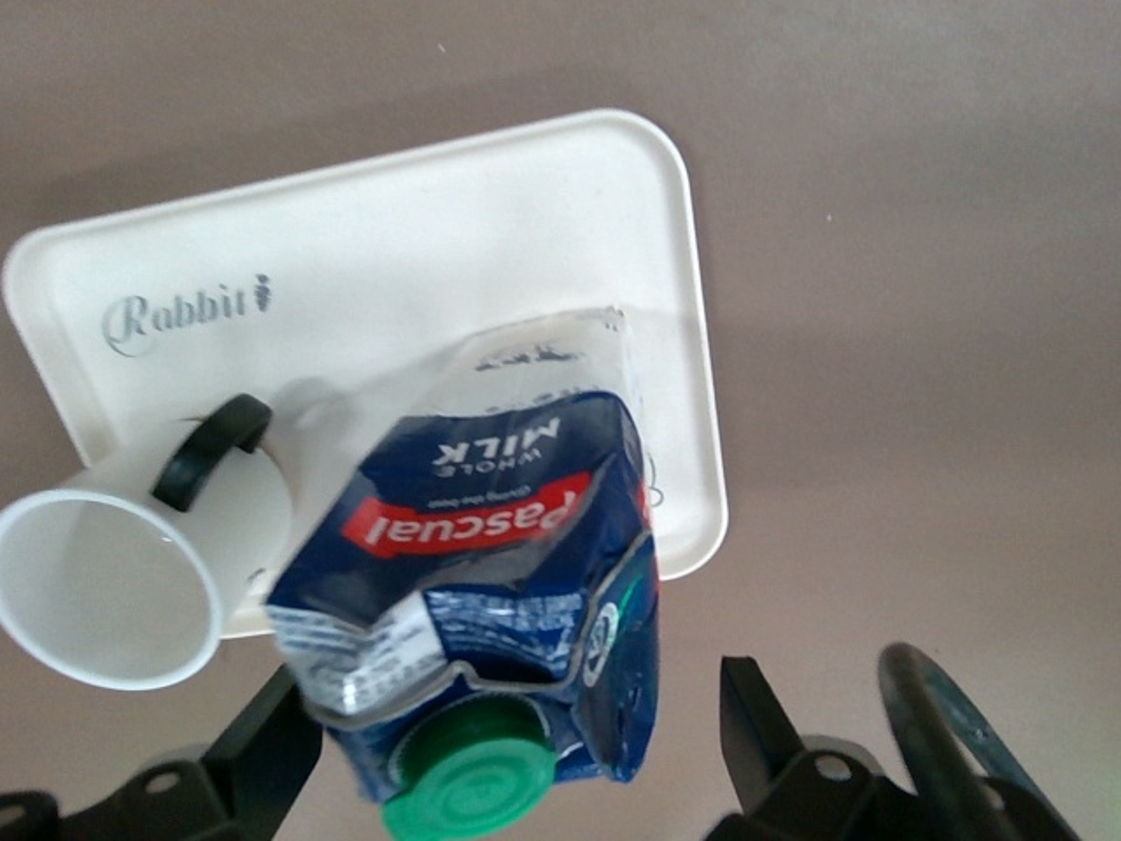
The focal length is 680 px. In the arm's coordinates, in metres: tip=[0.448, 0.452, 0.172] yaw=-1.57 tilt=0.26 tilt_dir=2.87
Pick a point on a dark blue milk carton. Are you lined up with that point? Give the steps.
Dark blue milk carton: at (498, 589)
Spot straight below the gripper: (564, 415)
Offset right in the picture ~ 0.003 m
Offset up in the picture ~ 0.050 m, after correcting for the viewing angle (in raw pixels, the point is below the landing spot)
Picture right, in the arm's axes = (cos(yaw), sin(yaw)) = (cos(-1.57), sin(-1.57)) = (0.001, -1.000)
Picture up, in the arm's axes = (-sin(yaw), cos(yaw)) = (1.000, 0.001)
Move = offset right * picture right + offset up * picture up = 0.003 * (0.001, -1.000) + 0.050 * (1.000, 0.001) = (0.050, -0.003) m
Target = tip + move = (0.448, 0.452) + (0.050, -0.003) = (0.498, 0.449) m
Distance to move = sqrt(0.050**2 + (-0.003)**2) = 0.050 m
Lined up (within 0.02 m)? 0.050 >= 0.02, so no
